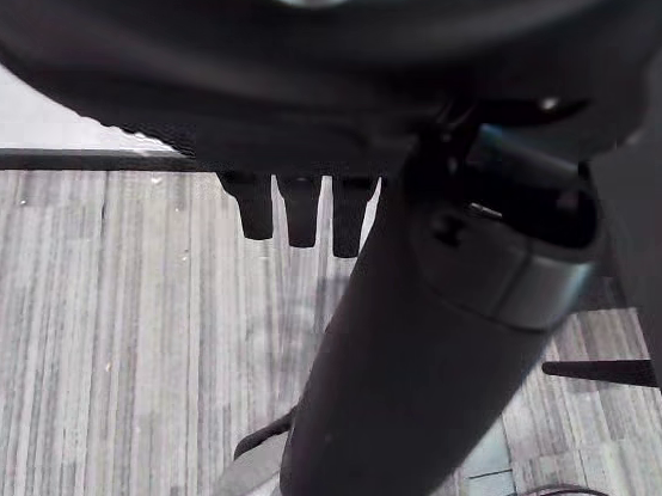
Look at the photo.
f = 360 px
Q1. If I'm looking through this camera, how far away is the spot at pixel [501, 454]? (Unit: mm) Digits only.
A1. 632

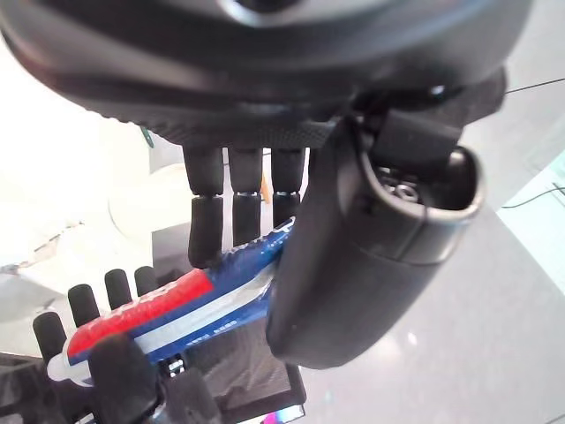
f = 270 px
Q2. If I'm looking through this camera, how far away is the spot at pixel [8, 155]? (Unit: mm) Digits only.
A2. 333

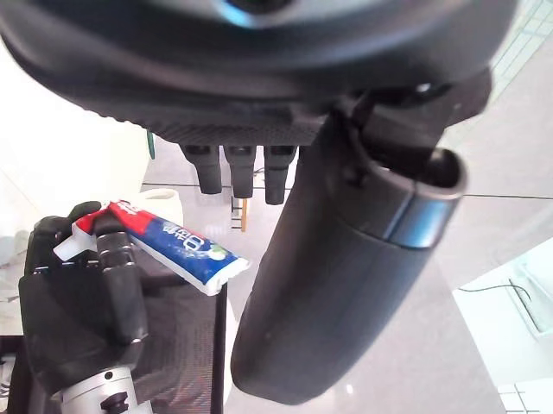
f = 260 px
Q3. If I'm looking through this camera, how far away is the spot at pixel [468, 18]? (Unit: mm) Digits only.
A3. 37

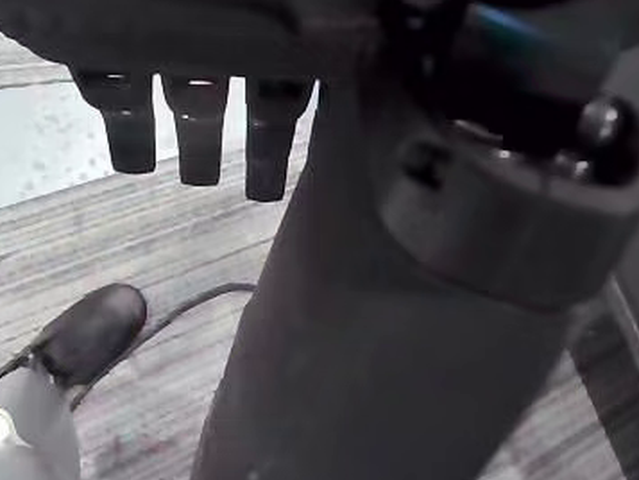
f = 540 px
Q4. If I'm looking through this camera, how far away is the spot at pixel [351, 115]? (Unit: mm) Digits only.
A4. 59

